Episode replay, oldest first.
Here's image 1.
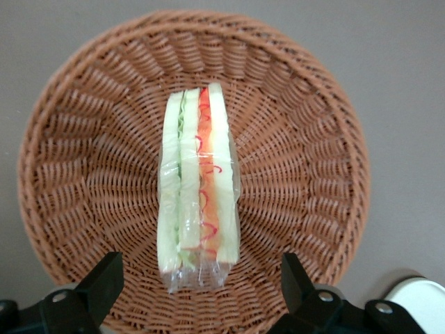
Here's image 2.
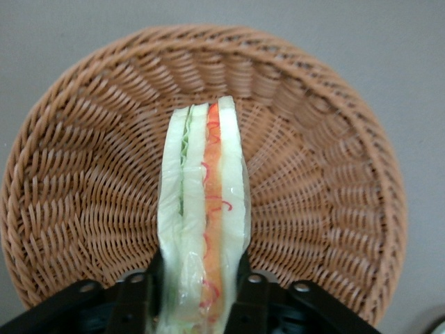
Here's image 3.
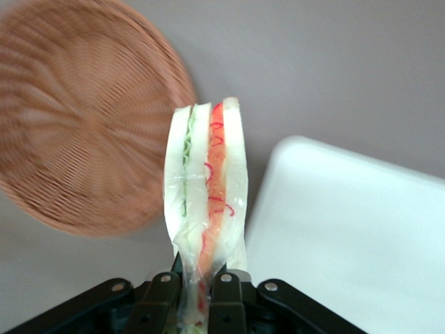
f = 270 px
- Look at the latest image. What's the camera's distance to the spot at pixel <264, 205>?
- 0.377 meters.
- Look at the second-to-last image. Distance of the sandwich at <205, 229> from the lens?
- 0.140 meters.
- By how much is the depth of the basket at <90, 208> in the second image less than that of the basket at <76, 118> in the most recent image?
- 0.128 meters.
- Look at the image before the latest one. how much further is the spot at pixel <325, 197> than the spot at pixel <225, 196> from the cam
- 0.085 meters.
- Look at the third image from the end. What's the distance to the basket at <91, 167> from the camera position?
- 0.263 meters.
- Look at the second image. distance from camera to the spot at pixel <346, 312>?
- 0.095 meters.
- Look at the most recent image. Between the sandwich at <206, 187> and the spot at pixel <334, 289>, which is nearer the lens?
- The sandwich at <206, 187>.
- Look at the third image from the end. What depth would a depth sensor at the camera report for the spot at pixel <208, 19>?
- 0.201 meters.
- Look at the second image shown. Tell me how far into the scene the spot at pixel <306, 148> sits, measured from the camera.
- 0.224 meters.
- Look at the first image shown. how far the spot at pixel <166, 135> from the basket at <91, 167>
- 0.116 meters.
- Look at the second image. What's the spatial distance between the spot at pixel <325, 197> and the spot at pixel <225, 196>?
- 0.121 meters.
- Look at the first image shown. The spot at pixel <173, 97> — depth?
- 0.215 meters.
